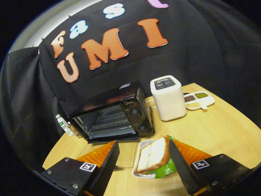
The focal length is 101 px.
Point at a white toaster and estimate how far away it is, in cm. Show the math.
Pixel: (167, 98)
Edge pixels: (154, 101), (183, 94)
Span in pixels = sqrt((183 - 154)^2 + (101 - 94)^2) = 30 px
True span ≈ 10.7 cm
Distance = focal length * true span / span in pixels = 101 * 10.7 / 30 = 36.0 cm
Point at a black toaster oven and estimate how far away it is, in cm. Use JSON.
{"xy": [112, 115], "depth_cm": 50.5}
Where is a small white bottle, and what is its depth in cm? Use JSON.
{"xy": [63, 125], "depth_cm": 46.8}
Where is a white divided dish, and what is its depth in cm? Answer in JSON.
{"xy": [199, 100], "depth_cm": 40.4}
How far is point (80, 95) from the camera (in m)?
0.791
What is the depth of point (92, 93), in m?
0.775
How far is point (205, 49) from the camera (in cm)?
55.7
